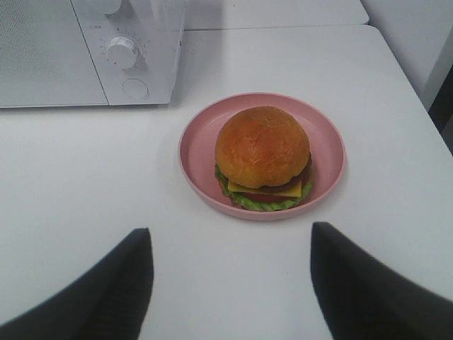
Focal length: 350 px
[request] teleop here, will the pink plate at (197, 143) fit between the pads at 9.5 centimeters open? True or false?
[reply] False.
